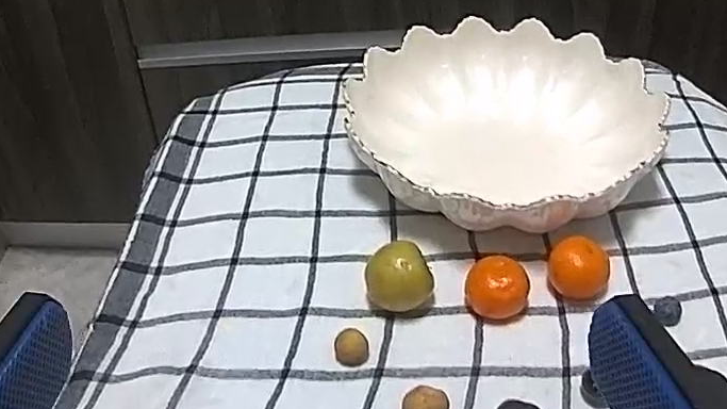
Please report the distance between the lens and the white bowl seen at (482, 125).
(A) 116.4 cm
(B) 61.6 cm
(B)
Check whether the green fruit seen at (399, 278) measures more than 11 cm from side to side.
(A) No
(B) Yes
(A)
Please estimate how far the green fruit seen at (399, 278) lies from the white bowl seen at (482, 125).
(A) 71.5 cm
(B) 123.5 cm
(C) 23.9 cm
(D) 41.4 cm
(C)
